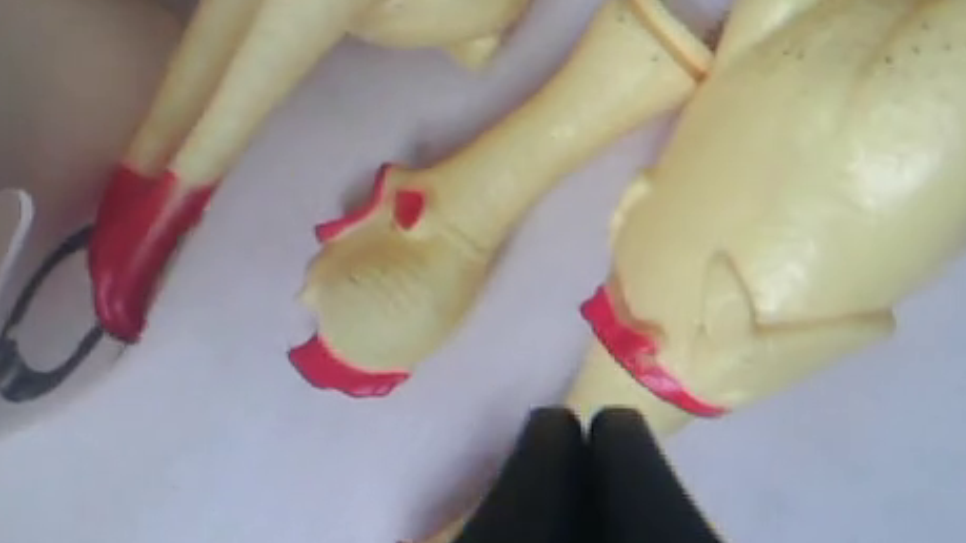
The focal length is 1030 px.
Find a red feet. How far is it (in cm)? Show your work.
Pixel: (144, 219)
Edges: (97, 314), (168, 172)
Apparent span = √((168 - 97)² + (314 - 172)²) = 159 px
Actual span ≈ 3.8 cm
Depth = focal length × actual span / apparent span = 1030 × 3.8 / 159 = 24.6 cm
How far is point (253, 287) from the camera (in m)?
0.356
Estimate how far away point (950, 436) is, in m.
0.314
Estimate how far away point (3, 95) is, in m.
0.236
